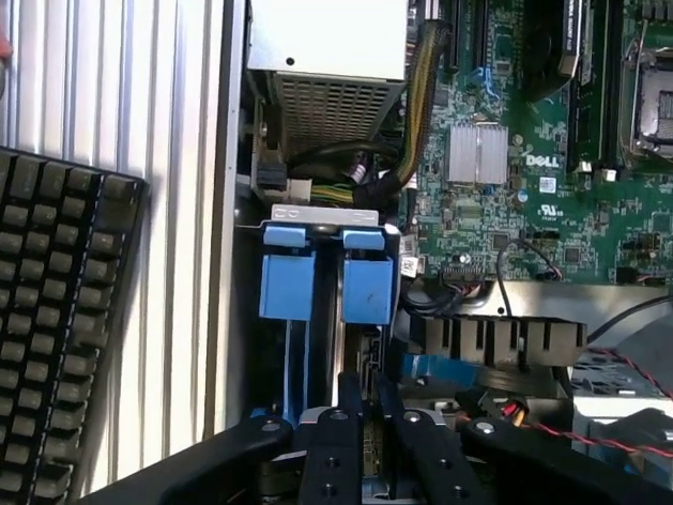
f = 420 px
Prompt: i need the depth for the spot at pixel (8, 294)
Response: 0.288 metres

Prompt: i need the depth for the spot at pixel (273, 98)
Response: 0.193 metres

Prompt: i need the depth for the spot at pixel (154, 60)
Response: 0.329 metres

Prompt: i need the depth for the spot at pixel (122, 128)
Response: 0.327 metres

Prompt: i need the depth for the spot at pixel (345, 188)
Response: 0.249 metres

Prompt: i need the depth for the spot at pixel (86, 333)
Response: 0.293 metres

